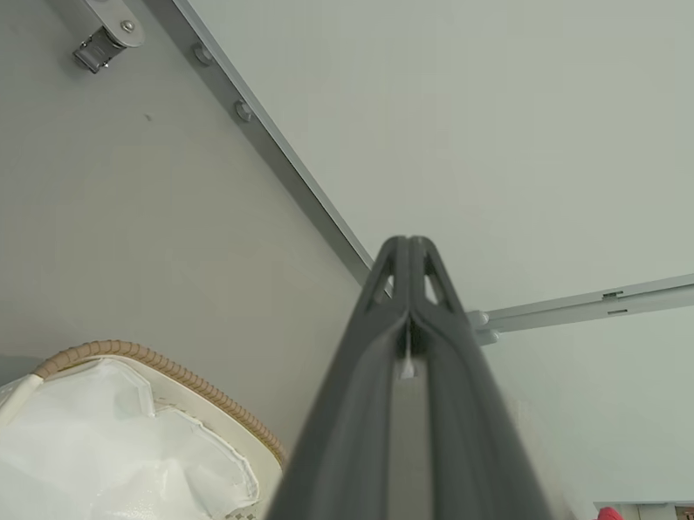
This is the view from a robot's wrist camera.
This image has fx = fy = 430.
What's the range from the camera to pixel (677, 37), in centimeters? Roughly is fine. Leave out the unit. 43
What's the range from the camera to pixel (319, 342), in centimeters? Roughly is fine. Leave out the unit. 78
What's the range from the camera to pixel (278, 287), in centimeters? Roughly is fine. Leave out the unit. 72
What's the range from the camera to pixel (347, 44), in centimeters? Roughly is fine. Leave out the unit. 55
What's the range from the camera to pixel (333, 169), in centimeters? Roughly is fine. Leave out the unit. 70
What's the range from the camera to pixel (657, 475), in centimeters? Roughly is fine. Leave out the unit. 114
